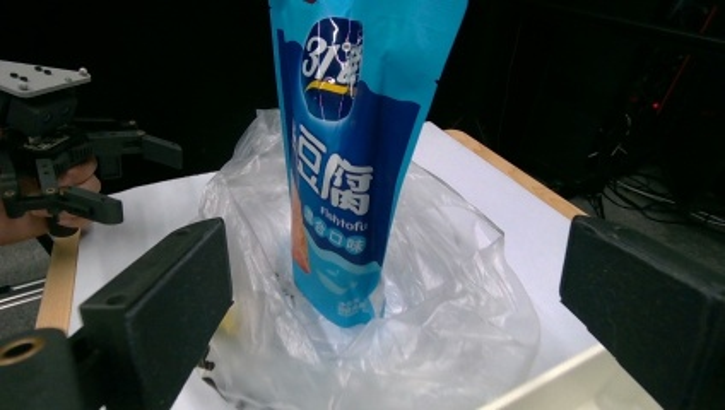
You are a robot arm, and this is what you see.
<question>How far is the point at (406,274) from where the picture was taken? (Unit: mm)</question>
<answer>350 millimeters.</answer>
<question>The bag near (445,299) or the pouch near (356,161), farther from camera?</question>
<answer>The bag.</answer>
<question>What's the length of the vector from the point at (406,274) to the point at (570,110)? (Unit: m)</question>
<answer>1.309 meters.</answer>
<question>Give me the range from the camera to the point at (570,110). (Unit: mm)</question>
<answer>1359 millimeters.</answer>
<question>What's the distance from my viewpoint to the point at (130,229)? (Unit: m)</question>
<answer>0.398 meters.</answer>
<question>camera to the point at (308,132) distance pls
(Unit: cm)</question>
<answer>24.2 centimeters.</answer>
